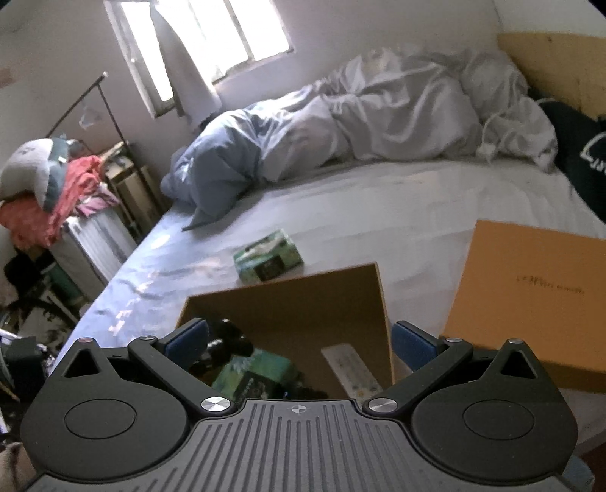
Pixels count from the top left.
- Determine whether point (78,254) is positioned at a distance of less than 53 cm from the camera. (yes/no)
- no
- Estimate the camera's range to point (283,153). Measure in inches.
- ~36.8 in
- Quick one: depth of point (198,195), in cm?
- ~93.6 cm
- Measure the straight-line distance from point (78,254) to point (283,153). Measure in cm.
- ~109.7 cm
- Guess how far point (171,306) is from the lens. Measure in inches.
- ~24.8 in
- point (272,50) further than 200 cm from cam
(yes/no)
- no
